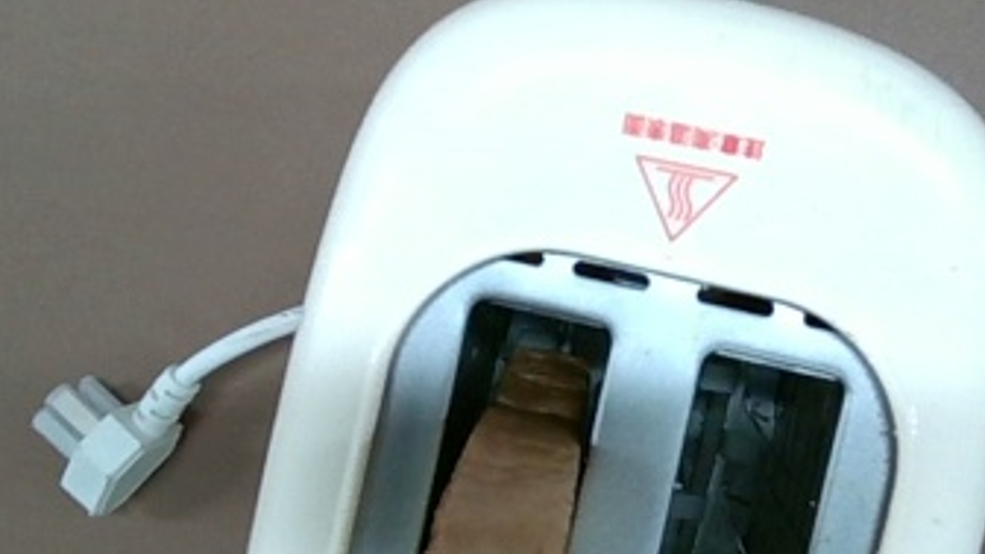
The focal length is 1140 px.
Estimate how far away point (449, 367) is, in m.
0.200
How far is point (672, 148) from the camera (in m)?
0.191
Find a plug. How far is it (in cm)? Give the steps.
Location: (112, 441)
Opposite edges: (70, 385), (156, 465)
Span in pixels = sqrt((156 - 70)**2 + (465 - 385)**2) = 117 px
Physical span ~ 3.7 cm
Distance = focal length * physical span / span in pixels = 1140 * 3.7 / 117 = 36.1 cm
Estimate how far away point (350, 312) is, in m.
0.197
